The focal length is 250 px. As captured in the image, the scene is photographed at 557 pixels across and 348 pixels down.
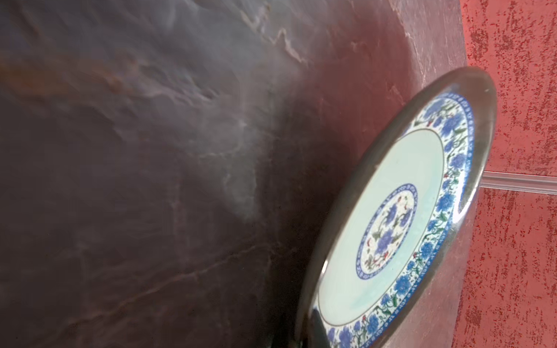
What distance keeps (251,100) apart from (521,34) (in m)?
0.40

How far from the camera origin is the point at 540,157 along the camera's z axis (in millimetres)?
482

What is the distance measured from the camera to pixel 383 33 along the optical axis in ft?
0.44

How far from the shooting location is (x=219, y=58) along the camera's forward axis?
6.7 centimetres

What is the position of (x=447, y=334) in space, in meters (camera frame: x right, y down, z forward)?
(0.340, 0.303, 0.457)

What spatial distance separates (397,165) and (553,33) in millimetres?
343

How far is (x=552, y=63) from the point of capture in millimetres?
299

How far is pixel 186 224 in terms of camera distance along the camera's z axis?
65 millimetres

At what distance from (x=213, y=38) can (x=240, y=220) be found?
0.154 ft

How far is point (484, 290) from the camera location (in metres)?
0.57

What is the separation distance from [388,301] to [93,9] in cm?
18.2

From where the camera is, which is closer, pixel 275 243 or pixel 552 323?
pixel 275 243

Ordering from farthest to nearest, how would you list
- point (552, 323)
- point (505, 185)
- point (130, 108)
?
1. point (505, 185)
2. point (552, 323)
3. point (130, 108)

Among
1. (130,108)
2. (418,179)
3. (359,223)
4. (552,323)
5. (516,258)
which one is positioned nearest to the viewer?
(130,108)

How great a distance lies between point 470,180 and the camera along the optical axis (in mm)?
150

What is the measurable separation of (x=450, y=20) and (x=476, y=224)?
60.9 cm

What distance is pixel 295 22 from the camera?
8.5 centimetres

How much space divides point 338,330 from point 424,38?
0.20 m

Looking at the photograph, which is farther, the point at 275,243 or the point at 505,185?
the point at 505,185

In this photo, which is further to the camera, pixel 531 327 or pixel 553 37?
pixel 531 327

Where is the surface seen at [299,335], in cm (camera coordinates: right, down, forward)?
(0.7, 4.9, 7.8)

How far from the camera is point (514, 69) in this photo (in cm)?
32.7

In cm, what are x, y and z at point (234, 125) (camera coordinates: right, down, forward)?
(-1.2, -1.3, 7.2)
